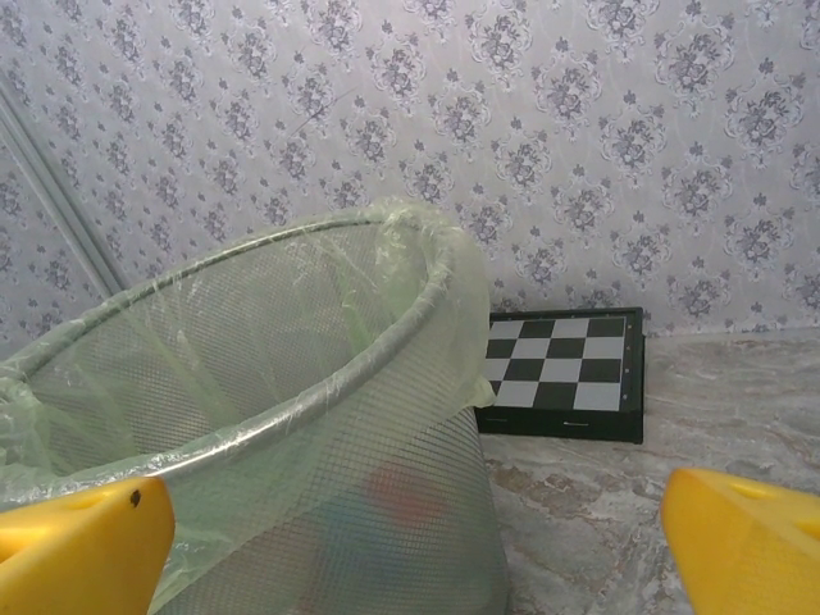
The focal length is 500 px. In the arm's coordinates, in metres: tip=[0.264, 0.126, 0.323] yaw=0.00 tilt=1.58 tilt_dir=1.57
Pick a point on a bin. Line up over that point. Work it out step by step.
Bin: at (291, 377)
Going straight down, the gripper lands: below the picture
Error right in the picture ≈ -0.148 m
Error up in the picture ≈ 0.293 m
Picture right, in the arm's axes = (cos(yaw), sin(yaw)) = (cos(0.00), sin(0.00)) = (1.000, 0.000)
Picture up, in the arm's axes = (-sin(yaw), cos(yaw)) = (0.000, 1.000)
Move = error right × picture right + error up × picture up = -0.148 × (1.000, 0.000) + 0.293 × (0.000, 1.000) = (-0.148, 0.293) m
New position = tip + move = (0.264, 0.126) + (-0.148, 0.293) = (0.116, 0.419) m
Distance to move = √((-0.148)² + 0.293²) = 0.328 m
Lined up before moving (within 0.02 m)? 0.328 ≥ 0.02, so no
